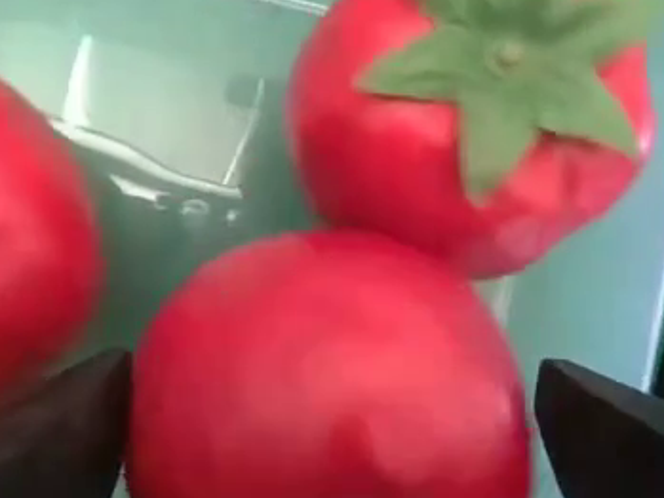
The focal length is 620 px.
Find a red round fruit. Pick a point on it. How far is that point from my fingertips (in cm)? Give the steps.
Where the fingertips would meet: pixel (341, 376), depth ≈ 10.9 cm
Red round fruit: pixel (474, 113), depth ≈ 9.6 cm
Forward = object depth − fingertip depth = 9.6 − 10.9 = -1.3 cm
Right of the fingertips ≈ 1.9 cm
Down from the fingertips ≈ -4.3 cm
Straight-line distance = √(forward² + right² + down²) = √((-1.3)² + 1.9² + (-4.3)²) = 4.9 cm
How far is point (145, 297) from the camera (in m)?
0.157
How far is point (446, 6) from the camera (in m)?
0.097
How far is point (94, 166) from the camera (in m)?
0.153
